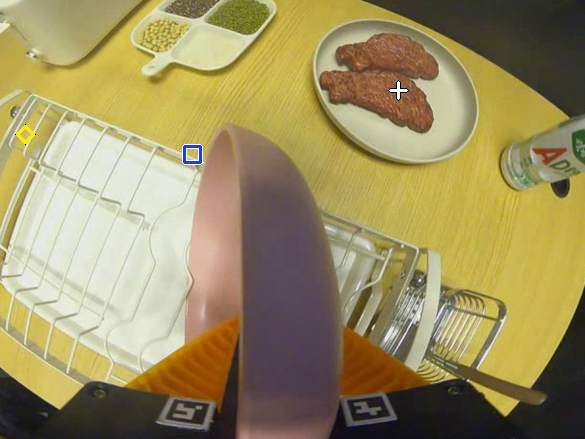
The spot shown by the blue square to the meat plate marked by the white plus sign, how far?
Roughly 232 mm.
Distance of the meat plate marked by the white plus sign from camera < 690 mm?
Yes.
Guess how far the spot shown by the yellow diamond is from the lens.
Roughly 273 mm.
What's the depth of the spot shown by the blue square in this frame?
Roughly 291 mm.
